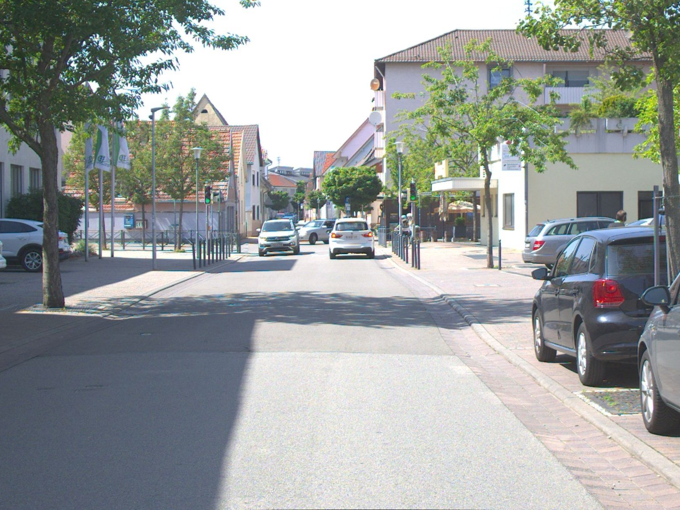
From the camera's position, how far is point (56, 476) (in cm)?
975

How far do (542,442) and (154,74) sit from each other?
1840cm

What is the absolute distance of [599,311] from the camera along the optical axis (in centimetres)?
1321

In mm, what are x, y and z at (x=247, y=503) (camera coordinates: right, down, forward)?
(-539, 1440, 8497)

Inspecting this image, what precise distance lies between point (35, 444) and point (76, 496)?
2368mm

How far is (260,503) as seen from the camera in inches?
333

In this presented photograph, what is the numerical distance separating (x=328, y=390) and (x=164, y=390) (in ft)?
5.43

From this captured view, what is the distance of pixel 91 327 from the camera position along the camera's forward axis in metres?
22.1

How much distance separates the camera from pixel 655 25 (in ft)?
38.9

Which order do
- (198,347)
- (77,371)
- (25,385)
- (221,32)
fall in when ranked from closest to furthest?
(25,385), (77,371), (198,347), (221,32)

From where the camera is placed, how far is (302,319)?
877 inches

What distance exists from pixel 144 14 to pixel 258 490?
19.0 meters

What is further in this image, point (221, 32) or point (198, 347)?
point (221, 32)

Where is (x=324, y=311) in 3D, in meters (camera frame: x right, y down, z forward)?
(-0.24, 0.92, 23.70)

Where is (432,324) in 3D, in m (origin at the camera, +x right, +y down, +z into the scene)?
(1.36, 1.01, 21.30)

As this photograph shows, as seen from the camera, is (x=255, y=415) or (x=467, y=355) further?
(x=467, y=355)

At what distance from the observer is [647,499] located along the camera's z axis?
337 inches

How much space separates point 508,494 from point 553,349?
7.29m

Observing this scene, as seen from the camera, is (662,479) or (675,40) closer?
(662,479)

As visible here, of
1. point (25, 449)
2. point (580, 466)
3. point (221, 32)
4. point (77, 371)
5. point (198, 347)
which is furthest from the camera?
point (221, 32)

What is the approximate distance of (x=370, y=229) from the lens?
5695 centimetres

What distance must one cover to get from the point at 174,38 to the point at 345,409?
14.6 metres

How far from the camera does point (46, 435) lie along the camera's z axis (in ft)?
37.7
